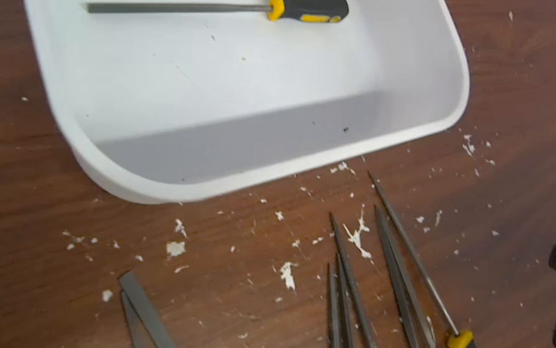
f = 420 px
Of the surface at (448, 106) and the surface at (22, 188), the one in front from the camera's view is the surface at (22, 188).
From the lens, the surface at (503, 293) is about 13.5 in away.
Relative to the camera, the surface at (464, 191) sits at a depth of 13.7 in.
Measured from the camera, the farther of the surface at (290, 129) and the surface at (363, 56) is the surface at (363, 56).
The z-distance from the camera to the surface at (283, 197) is 10.3 in.
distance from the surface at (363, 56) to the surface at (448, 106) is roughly 3.0 in
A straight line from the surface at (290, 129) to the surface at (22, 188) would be 6.1 in long.
